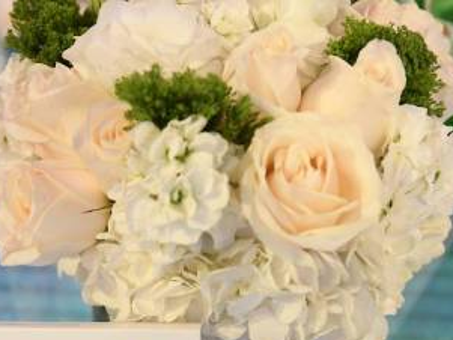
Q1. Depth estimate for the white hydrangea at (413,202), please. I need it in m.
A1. 0.848 metres.

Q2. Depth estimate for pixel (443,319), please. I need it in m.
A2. 1.159 metres.

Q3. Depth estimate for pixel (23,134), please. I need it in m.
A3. 0.881 metres.

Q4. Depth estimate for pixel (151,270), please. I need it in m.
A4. 0.856 metres.

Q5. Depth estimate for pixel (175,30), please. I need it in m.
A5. 0.842 metres.

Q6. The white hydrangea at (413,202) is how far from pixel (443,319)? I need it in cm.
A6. 33.0 centimetres.

